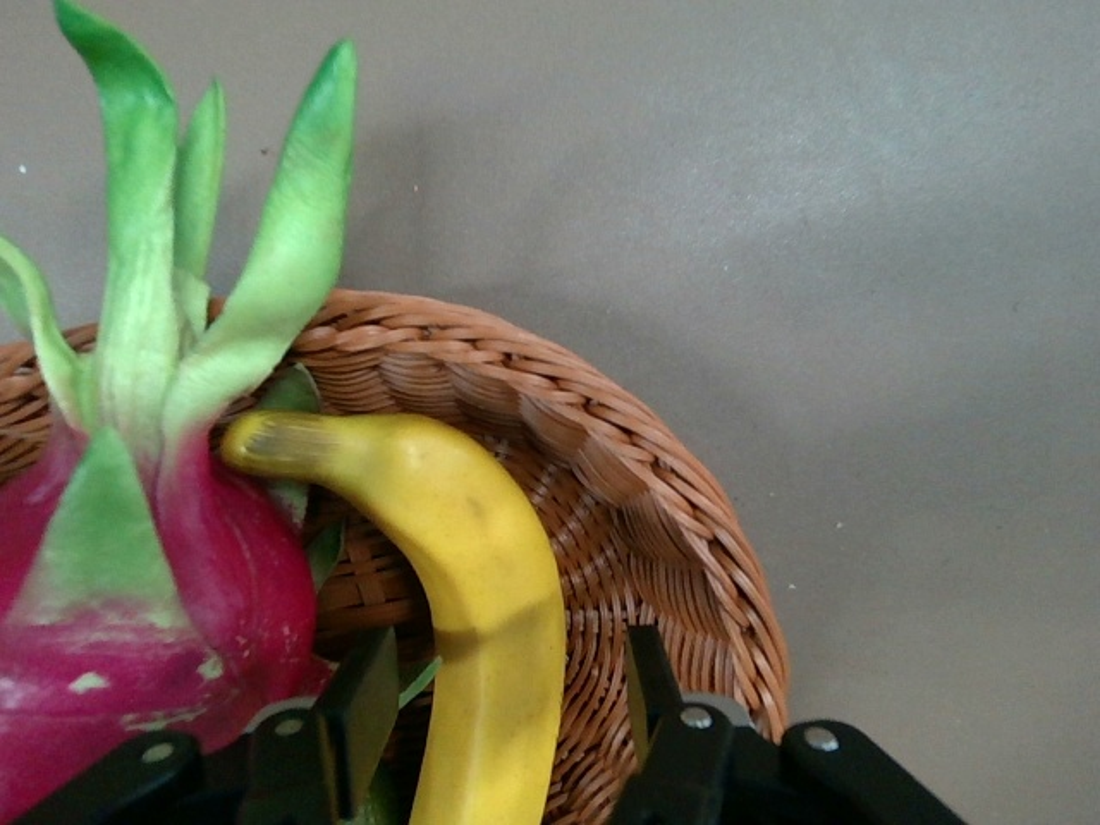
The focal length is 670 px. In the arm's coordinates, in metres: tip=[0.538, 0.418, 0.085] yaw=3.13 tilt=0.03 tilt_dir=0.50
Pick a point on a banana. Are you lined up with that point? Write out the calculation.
Banana: pixel (415, 473)
Spot straight below the gripper: (518, 609)
Error right in the image ≈ -0.025 m
Error up in the image ≈ 0.043 m
Image right, in the arm's axes = (cos(yaw), sin(yaw)) = (cos(3.13), sin(3.13)) = (-1.000, 0.012)
Image up, in the arm's axes = (-sin(yaw), cos(yaw)) = (-0.012, -1.000)
Move = error right · image right + error up · image up = -0.025 · (-1.000, 0.012) + 0.043 · (-0.012, -1.000) = (0.024, -0.043) m
Goal = tip + move = (0.538, 0.418) + (0.024, -0.043) = (0.562, 0.375) m
Length of the move = √(0.024² + (-0.043)²) = 0.049 m
Lined up (within 0.02 m)? 0.049 ≥ 0.02, so no
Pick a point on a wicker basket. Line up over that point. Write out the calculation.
Wicker basket: pixel (650, 545)
Spot straight below the gripper: (518, 609)
Error right in the image ≈ 0.041 m
Error up in the image ≈ 0.011 m
Image right, in the arm's axes = (cos(yaw), sin(yaw)) = (cos(3.13), sin(3.13)) = (-1.000, 0.012)
Image up, in the arm's axes = (-sin(yaw), cos(yaw)) = (-0.012, -1.000)
Move = error right · image right + error up · image up = 0.041 · (-1.000, 0.012) + 0.011 · (-0.012, -1.000) = (-0.041, -0.011) m
Goal = tip + move = (0.538, 0.418) + (-0.041, -0.011) = (0.497, 0.407) m
Length of the move = √((-0.041)² + (-0.011)²) = 0.042 m
Already lined up (within 0.02 m)? 0.042 ≥ 0.02, so no
